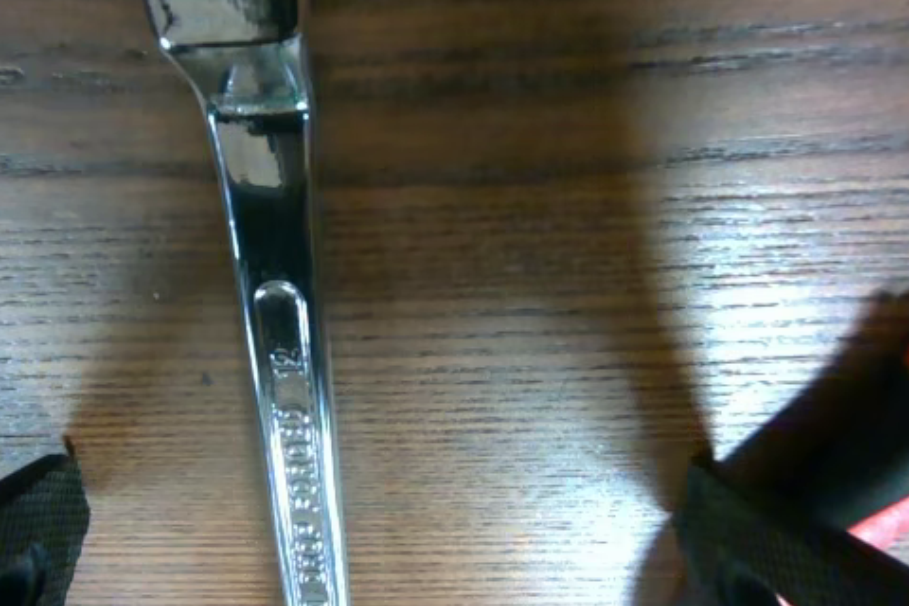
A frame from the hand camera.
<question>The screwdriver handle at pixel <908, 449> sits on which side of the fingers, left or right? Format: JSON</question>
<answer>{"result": "right"}</answer>
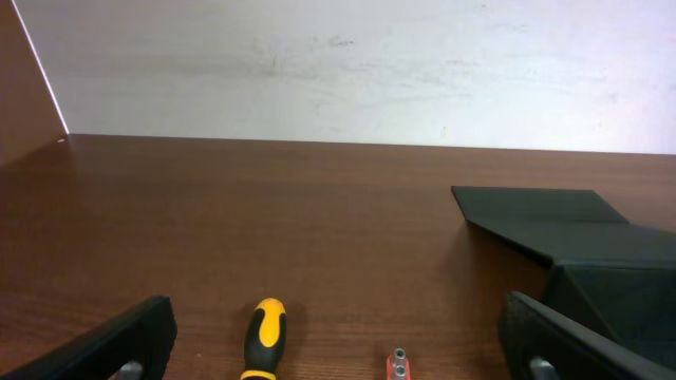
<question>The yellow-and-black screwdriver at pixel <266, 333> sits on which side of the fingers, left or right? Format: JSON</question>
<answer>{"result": "left"}</answer>
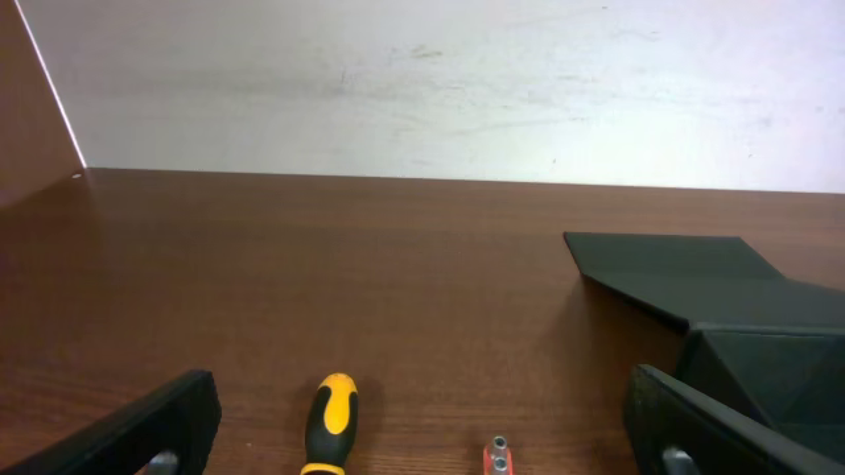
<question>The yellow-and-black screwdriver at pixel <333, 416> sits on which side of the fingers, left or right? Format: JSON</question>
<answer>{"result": "left"}</answer>
